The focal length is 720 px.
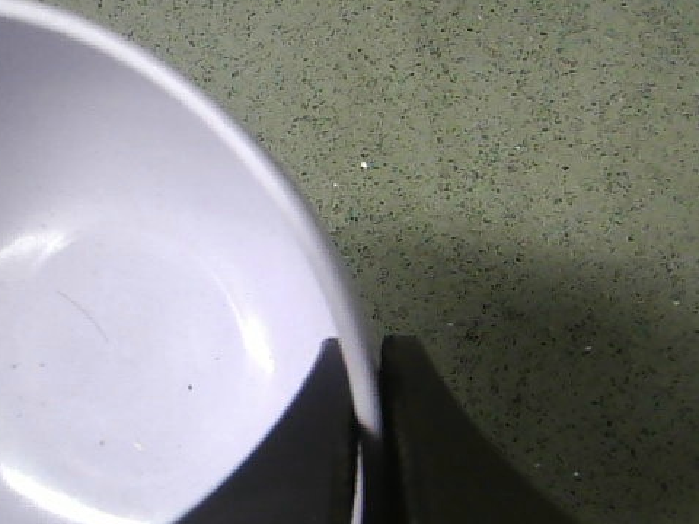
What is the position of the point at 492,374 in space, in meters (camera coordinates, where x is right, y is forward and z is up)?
(0.068, 0.347, -0.054)

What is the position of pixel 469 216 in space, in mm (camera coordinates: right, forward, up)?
(62, 370, 24)

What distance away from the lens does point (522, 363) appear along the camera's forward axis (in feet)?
1.135

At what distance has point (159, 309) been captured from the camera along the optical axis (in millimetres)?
161

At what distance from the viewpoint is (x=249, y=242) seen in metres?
0.146

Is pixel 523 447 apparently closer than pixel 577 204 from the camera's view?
Yes

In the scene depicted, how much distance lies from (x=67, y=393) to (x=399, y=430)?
4.02 inches

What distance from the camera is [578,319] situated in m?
0.347

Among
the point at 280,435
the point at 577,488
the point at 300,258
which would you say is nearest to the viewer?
the point at 280,435

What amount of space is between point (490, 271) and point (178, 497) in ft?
0.759

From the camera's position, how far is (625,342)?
1.116 feet

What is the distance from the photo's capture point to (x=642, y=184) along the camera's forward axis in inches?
14.15

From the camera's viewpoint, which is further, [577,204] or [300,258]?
[577,204]

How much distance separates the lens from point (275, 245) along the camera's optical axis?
0.141 m

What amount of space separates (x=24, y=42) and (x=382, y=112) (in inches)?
11.10

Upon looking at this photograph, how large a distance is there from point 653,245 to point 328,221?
0.163m

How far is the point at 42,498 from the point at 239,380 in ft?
0.168

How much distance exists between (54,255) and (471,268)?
23.6 centimetres

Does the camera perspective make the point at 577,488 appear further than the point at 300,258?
Yes

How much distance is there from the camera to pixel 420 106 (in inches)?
15.41

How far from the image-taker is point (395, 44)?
406mm

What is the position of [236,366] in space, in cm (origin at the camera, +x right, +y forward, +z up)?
(-2.4, 15.7, -2.2)

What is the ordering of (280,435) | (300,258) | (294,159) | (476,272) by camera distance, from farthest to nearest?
(294,159), (476,272), (300,258), (280,435)
